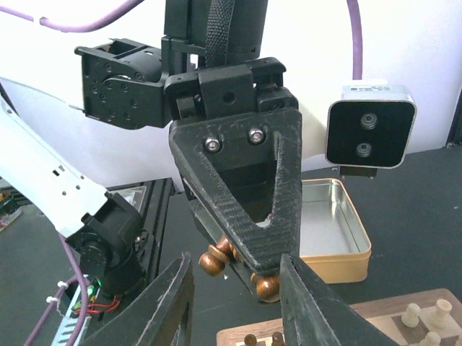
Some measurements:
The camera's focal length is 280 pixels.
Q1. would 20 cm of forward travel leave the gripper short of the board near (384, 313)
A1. no

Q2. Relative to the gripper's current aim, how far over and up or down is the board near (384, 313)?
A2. right by 17.6 cm; down by 21.6 cm

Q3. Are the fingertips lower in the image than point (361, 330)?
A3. no

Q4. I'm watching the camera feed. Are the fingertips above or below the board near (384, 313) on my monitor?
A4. above

